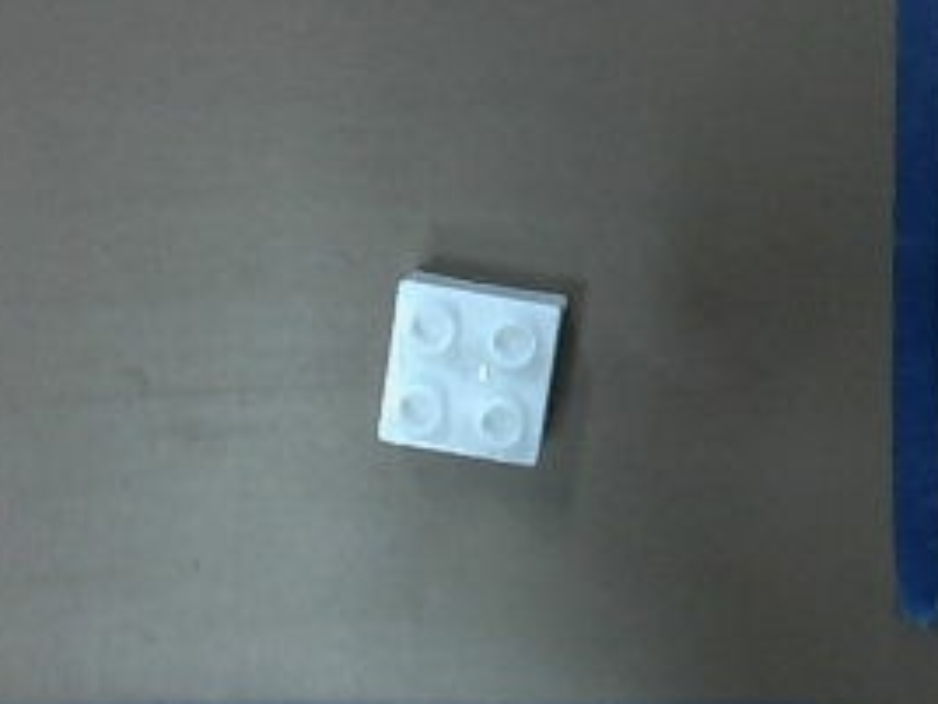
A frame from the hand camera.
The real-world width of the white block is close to 3.3 cm.
